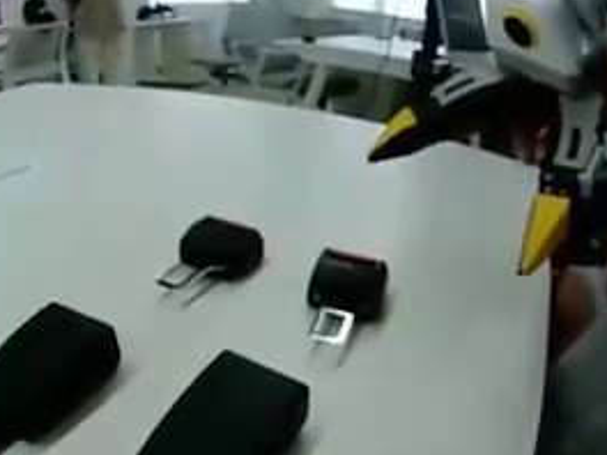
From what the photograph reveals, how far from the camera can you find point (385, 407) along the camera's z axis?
0.255 metres

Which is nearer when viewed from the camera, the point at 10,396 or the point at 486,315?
the point at 10,396

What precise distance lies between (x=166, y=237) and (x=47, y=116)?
1.727ft

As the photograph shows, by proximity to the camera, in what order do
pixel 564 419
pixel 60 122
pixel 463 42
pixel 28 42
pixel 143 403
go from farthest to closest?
pixel 28 42 → pixel 463 42 → pixel 60 122 → pixel 564 419 → pixel 143 403

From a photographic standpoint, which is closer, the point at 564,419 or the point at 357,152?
the point at 564,419

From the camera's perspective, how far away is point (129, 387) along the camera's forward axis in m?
0.245

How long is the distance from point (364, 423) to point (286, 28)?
3491 millimetres

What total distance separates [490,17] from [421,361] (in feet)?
0.730

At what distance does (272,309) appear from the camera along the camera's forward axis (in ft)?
1.057

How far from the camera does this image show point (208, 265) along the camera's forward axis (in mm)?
337

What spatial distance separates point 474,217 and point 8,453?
46.0 cm

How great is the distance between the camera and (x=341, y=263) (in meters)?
0.323

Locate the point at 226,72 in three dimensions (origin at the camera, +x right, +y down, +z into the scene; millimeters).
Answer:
(-651, -1433, 4292)

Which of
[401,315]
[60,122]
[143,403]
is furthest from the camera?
[60,122]

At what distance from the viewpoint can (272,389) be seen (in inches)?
8.42

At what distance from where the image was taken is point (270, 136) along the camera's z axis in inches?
25.98

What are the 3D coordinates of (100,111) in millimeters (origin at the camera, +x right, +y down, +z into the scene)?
(-340, -208, 771)

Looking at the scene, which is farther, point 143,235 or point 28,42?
point 28,42

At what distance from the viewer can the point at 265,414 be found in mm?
202

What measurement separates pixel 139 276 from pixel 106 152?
0.302 m

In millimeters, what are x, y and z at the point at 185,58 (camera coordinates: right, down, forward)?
(-1119, -1731, 4629)

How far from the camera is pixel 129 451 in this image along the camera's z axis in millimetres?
207

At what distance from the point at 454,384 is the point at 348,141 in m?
0.448
